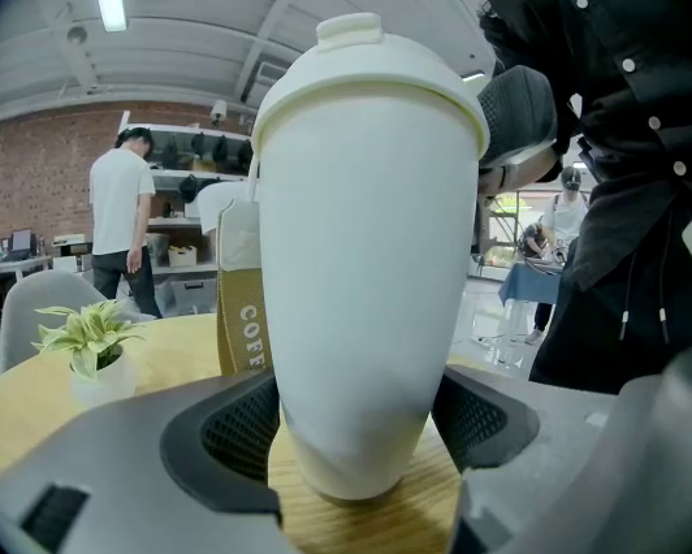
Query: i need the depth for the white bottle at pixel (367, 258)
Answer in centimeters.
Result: Its depth is about 5.8 cm.
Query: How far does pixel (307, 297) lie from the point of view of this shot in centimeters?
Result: That's 6.5 cm.
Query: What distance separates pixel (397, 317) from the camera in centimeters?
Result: I'd estimate 6.3 cm.
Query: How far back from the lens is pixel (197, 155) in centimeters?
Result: Roughly 141.7 cm from the viewpoint.
